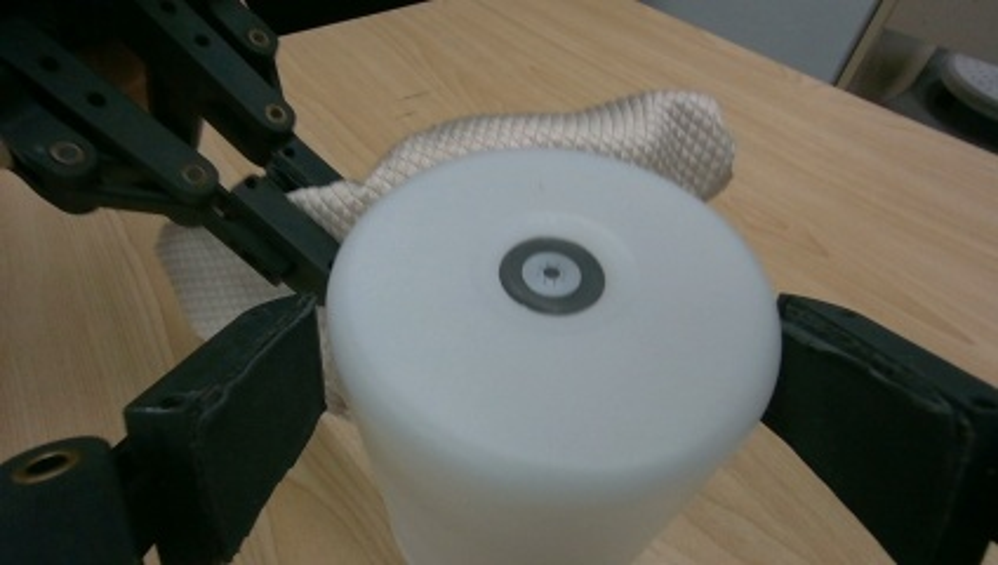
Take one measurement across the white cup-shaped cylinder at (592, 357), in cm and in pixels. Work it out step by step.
Actual span ~ 5.7 cm
Opposite edges: (335, 357), (777, 357)
Span in the image = 777 - 335 = 442 px
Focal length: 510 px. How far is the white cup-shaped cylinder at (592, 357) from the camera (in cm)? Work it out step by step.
Depth = focal length * actual span / span in the image = 510 * 5.7 / 442 = 6.6 cm
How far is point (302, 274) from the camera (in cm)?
12.6
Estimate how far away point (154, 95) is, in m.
0.145
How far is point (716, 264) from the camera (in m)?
0.072
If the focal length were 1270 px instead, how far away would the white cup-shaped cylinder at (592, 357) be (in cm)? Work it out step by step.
Depth = focal length * actual span / span in the image = 1270 * 5.7 / 442 = 16.4 cm
